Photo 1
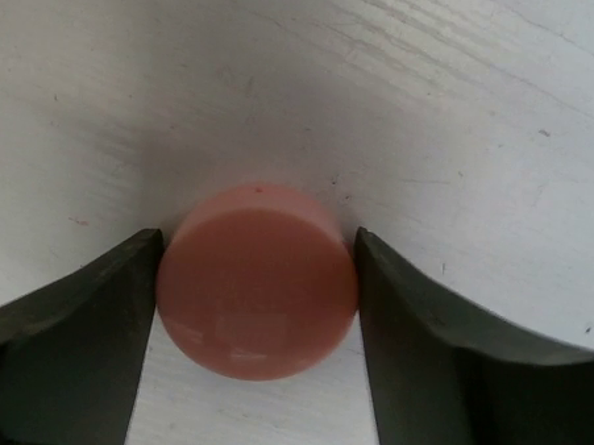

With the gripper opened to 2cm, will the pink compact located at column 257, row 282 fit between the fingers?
no
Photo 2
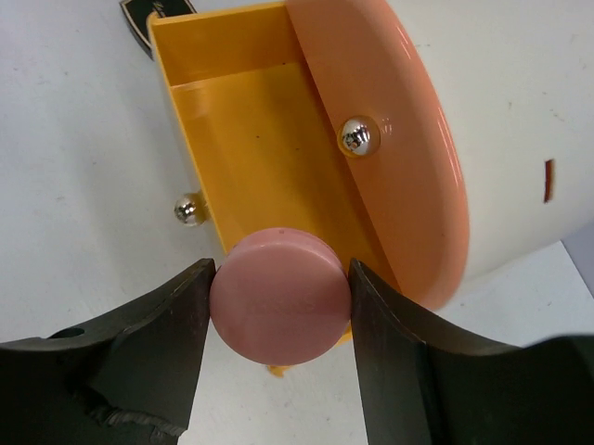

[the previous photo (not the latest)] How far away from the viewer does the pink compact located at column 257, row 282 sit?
13.3cm
